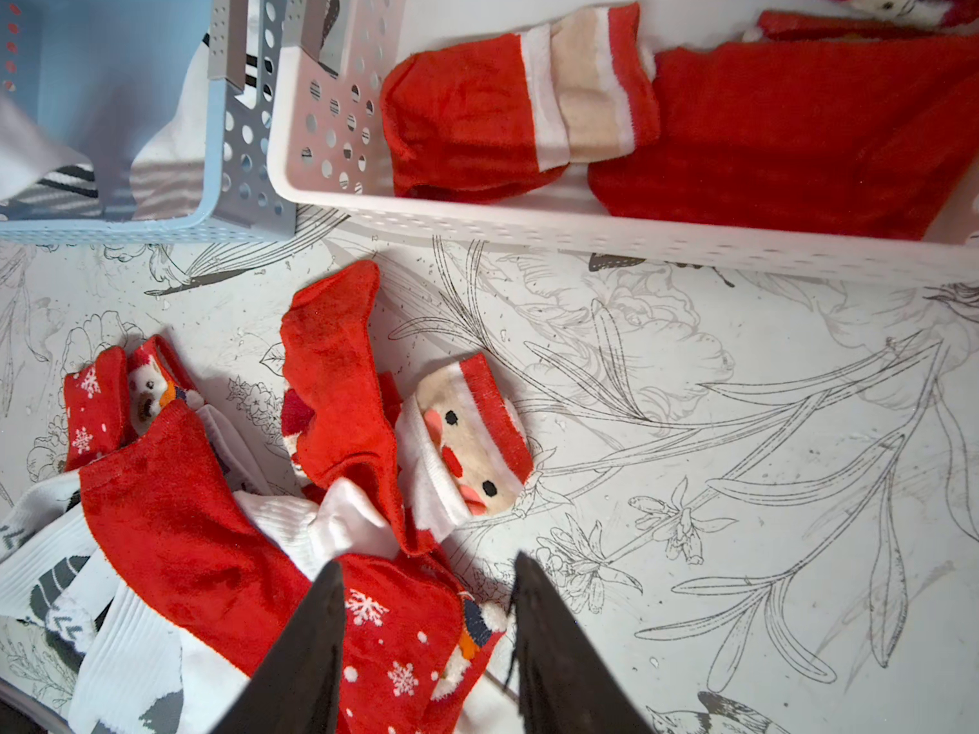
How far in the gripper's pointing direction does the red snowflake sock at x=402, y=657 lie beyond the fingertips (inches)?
2.9
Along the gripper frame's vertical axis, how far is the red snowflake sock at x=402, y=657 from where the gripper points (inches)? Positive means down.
6.1
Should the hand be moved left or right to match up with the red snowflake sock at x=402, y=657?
left
